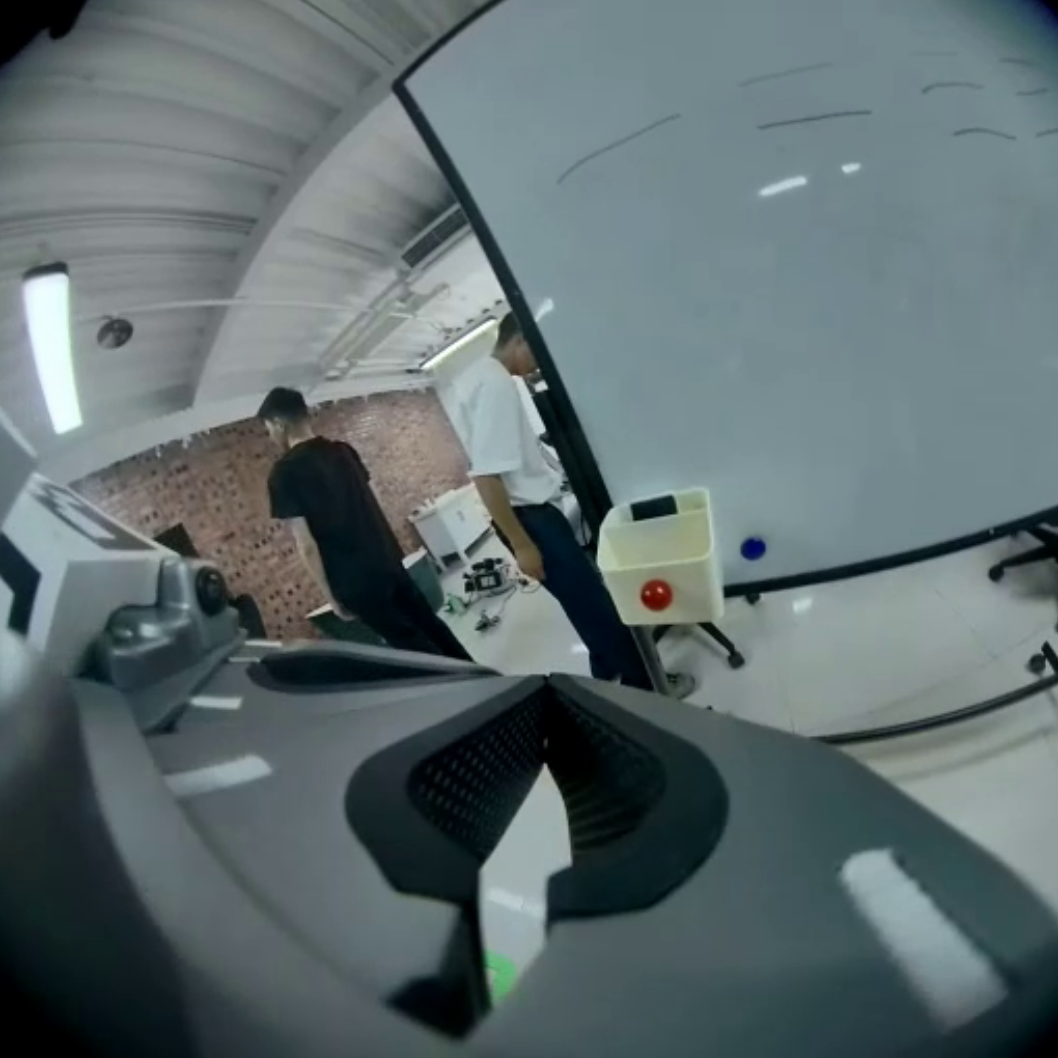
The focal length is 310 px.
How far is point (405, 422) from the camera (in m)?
3.097
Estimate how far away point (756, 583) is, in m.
0.367
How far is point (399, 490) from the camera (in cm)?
295.1
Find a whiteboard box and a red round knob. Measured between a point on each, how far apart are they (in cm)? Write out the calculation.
Whiteboard box: at (671, 550), depth ~ 34.5 cm
Red round knob: at (656, 594), depth ~ 29.0 cm
Difference in the image plane ~ 5.2 cm
Depth difference = 34.5 - 29.0 = 5.5 cm
Total distance = sqrt(difference in the image plane**2 + depth difference**2) = sqrt(5.2**2 + 5.5**2) = 7.6 cm
